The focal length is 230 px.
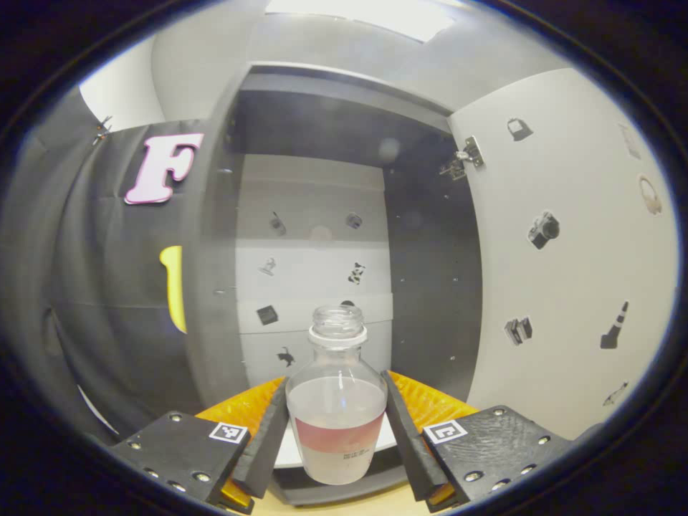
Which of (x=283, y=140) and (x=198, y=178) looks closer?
(x=198, y=178)

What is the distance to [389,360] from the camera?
0.557 meters

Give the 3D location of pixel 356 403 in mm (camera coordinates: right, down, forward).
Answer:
(7, 81, 92)

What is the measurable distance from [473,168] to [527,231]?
15.6 centimetres

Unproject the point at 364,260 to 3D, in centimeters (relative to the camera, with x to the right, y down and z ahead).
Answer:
(5.1, 0.7, 56.4)

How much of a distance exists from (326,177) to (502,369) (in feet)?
1.994

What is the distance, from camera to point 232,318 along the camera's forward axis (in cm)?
36.3

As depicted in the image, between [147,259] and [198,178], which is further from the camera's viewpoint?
[147,259]

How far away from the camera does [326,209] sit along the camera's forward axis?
54.9 centimetres

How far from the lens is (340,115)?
32.0 cm

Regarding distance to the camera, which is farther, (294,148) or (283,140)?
(294,148)

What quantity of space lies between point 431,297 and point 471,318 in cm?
11.6

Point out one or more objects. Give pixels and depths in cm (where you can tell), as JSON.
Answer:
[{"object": "cabinet door", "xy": [567, 251]}, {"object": "dark open cabinet", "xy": [316, 216], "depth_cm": 53.7}, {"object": "clear uncapped bottle", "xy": [337, 408]}]

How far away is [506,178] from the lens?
257 mm

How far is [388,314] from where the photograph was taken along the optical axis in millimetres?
569

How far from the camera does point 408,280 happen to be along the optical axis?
1.691ft

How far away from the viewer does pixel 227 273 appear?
0.344 m

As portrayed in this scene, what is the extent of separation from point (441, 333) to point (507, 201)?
299mm
